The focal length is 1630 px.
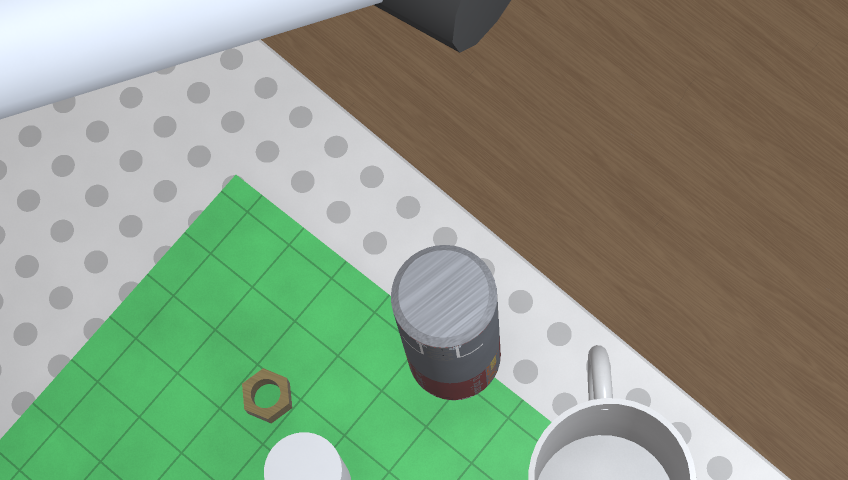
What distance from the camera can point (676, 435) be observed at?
32.50 inches

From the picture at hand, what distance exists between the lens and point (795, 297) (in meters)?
1.74

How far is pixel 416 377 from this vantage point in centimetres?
91.2

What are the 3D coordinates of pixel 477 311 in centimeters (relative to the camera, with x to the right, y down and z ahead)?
(2.6, 3.5, 80.5)

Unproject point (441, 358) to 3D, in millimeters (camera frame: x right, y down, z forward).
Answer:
(9, 60, 827)

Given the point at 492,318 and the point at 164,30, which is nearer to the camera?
the point at 164,30

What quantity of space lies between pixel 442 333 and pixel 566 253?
3.194 feet

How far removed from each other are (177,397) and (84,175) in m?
0.15

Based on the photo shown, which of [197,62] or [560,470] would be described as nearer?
[560,470]

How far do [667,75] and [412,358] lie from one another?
102.6 centimetres

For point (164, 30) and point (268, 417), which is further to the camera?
point (268, 417)

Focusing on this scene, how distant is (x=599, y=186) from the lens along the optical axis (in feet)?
5.86

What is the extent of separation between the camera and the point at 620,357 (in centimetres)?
93.3

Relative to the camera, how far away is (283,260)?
0.96m

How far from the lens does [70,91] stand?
0.64 metres

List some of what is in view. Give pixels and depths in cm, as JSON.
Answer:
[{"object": "can", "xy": [448, 321], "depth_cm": 80.4}, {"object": "mug", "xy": [610, 438], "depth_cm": 91.3}]

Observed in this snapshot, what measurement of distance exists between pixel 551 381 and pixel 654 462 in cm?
7.4

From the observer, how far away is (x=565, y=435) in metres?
0.88
